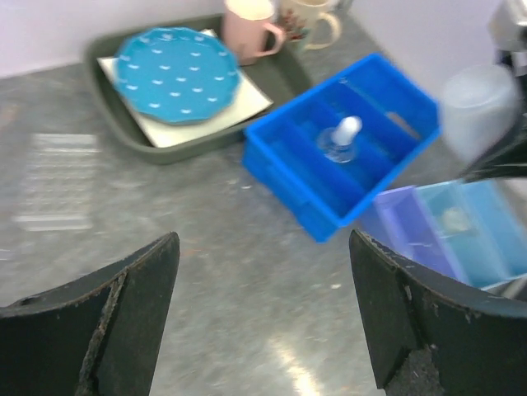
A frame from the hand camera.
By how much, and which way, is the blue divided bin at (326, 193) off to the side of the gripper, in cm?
right by 9.9
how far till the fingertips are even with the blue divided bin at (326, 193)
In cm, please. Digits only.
26.9
